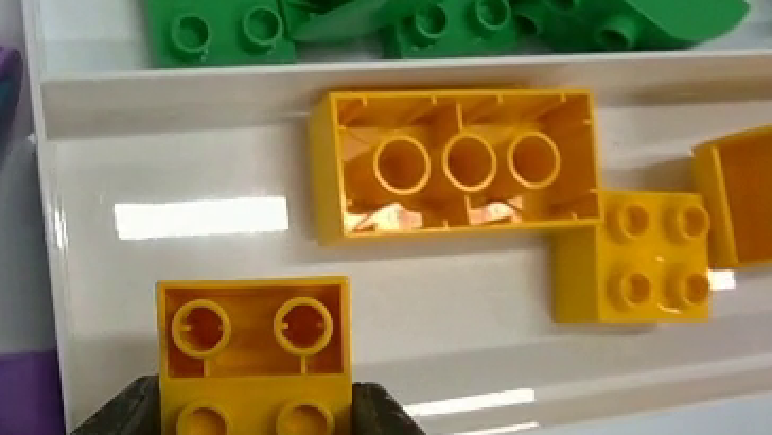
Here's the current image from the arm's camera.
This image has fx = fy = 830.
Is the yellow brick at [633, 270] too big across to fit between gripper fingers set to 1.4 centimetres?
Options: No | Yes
Yes
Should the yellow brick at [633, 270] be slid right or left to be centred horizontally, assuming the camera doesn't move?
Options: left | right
left
